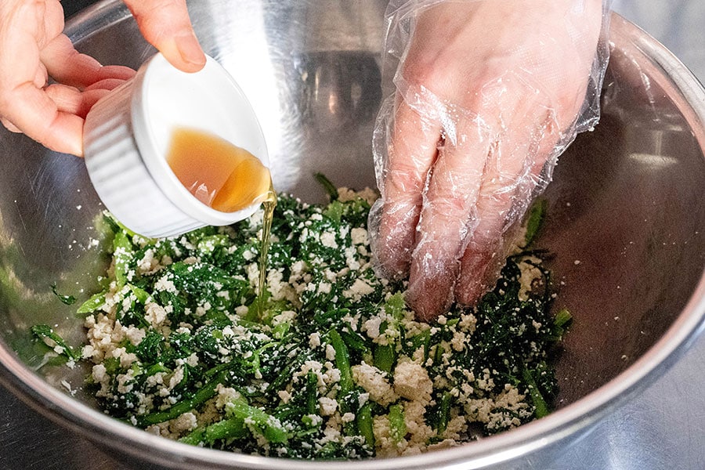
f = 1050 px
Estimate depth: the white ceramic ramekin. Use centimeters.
40.7

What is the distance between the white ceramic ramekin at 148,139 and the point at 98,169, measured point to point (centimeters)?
3.2

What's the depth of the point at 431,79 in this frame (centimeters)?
46.5

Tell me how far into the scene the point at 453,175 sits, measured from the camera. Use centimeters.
47.4

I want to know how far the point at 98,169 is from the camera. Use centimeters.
42.6

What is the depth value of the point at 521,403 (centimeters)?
46.6

